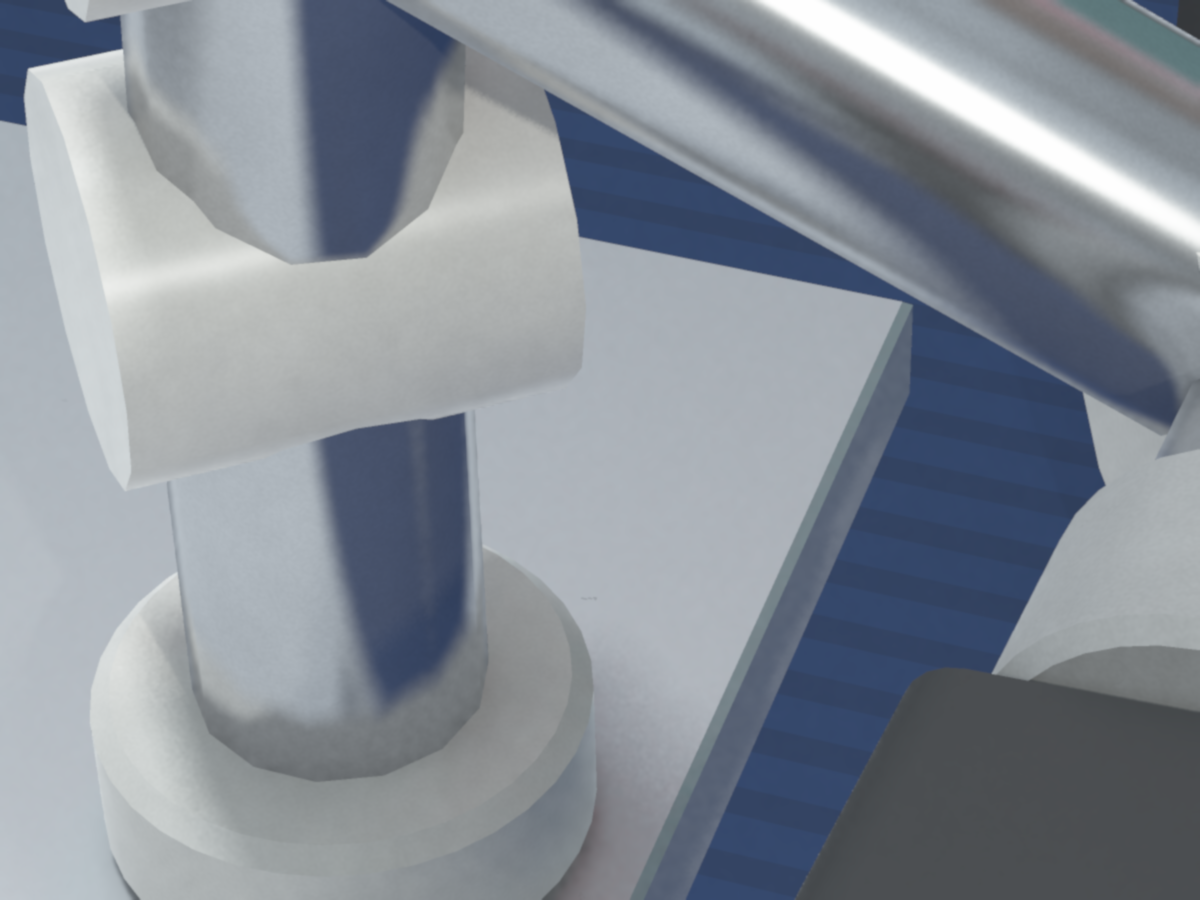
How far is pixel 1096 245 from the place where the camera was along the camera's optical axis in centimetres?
59.5

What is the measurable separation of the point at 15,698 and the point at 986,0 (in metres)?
0.299

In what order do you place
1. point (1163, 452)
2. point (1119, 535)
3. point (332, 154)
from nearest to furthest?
point (1119, 535)
point (1163, 452)
point (332, 154)

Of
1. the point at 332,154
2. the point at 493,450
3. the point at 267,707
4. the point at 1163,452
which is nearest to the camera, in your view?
the point at 1163,452

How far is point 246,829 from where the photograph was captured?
727mm

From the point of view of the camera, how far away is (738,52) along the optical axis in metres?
0.585

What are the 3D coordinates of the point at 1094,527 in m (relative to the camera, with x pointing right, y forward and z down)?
(0.069, 0.562, 0.011)

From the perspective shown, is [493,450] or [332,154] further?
[493,450]

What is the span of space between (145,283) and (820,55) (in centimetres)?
12.5

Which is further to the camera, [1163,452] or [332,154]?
[332,154]

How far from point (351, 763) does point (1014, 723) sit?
0.738ft

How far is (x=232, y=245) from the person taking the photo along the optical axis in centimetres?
64.8

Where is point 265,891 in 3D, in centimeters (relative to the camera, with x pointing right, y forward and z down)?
(-6.1, 72.9, 8.0)

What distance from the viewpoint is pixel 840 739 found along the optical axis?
5.917 feet

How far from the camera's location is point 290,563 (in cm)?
70.0

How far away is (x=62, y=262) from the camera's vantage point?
0.692 meters

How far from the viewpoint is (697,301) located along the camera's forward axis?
89.4cm

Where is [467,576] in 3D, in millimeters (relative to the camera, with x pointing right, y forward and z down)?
(-24, 725, 23)

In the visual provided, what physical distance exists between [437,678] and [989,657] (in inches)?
44.58

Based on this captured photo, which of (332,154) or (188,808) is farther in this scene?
(188,808)

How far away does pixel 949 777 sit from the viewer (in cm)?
52.6

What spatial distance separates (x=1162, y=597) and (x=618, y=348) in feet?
1.172
